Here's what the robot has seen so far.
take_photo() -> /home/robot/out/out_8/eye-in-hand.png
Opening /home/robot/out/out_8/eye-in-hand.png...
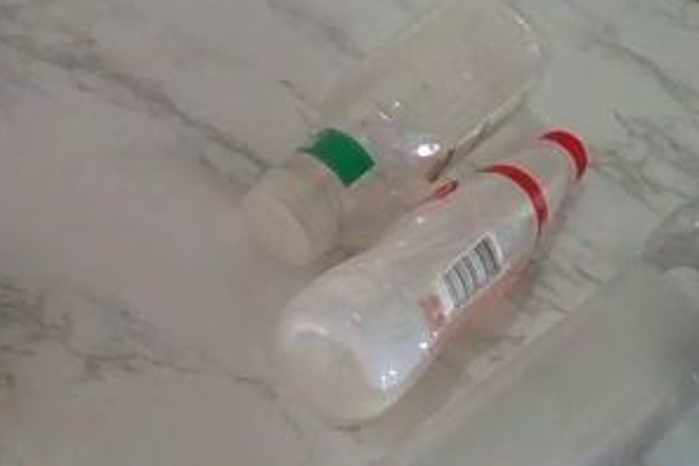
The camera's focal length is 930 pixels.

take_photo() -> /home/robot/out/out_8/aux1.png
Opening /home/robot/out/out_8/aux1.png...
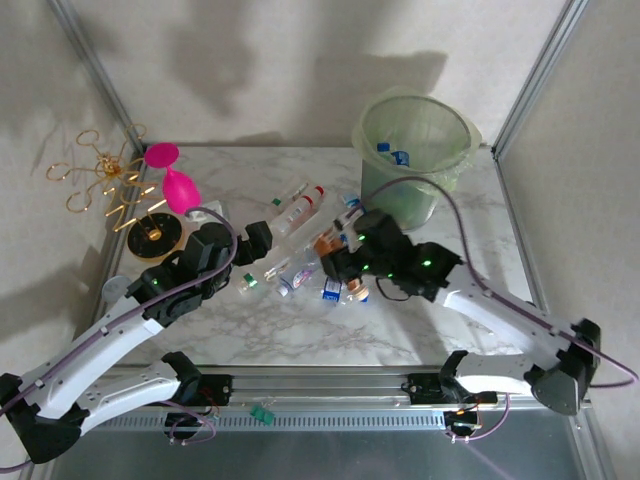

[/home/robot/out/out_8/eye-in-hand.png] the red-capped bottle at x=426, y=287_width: 51 millimetres
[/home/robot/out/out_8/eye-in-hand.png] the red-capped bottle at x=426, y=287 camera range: 359 millimetres
